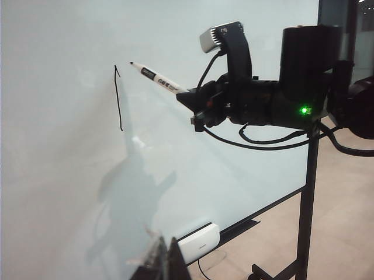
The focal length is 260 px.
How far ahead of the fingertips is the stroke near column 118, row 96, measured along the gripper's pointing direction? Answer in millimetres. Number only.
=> 395
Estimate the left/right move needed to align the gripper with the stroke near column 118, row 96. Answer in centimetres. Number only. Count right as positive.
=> -12.8
